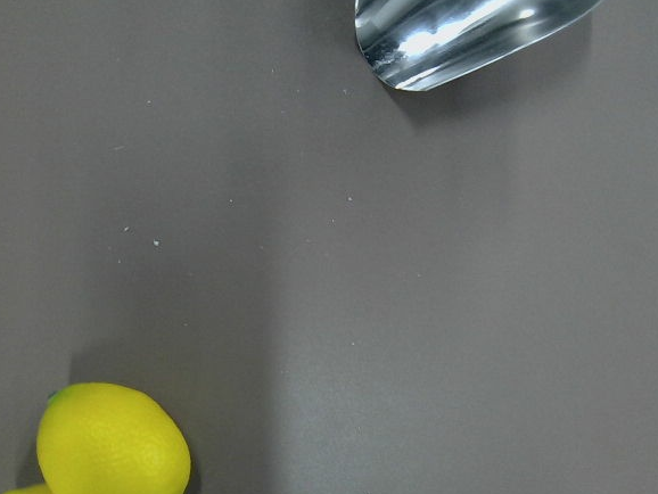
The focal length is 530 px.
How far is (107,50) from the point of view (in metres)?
0.311

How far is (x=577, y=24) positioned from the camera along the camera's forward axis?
301 millimetres

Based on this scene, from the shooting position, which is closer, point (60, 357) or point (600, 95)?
point (600, 95)

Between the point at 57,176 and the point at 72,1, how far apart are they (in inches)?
4.07

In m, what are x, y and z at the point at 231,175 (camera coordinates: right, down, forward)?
(-0.058, -0.042, 0.313)

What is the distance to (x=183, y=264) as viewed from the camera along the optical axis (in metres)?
0.317

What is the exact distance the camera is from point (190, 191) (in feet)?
1.031

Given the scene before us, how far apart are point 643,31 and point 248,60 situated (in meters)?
0.230

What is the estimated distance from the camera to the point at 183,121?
31.2 cm

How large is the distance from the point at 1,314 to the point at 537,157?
335 mm

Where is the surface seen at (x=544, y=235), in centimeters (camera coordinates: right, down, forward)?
(12.8, -0.7, 30.9)

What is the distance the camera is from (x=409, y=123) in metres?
0.307

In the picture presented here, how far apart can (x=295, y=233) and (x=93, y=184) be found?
0.124 meters

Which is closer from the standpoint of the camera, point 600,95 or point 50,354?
point 600,95

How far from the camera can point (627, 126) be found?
30.4 centimetres

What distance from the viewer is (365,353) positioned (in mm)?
317

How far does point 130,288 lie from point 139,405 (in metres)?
0.070

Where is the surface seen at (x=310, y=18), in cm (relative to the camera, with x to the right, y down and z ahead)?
(-1.1, -13.3, 30.6)

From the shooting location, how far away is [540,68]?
30.3 cm

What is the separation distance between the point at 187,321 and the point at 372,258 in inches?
4.64
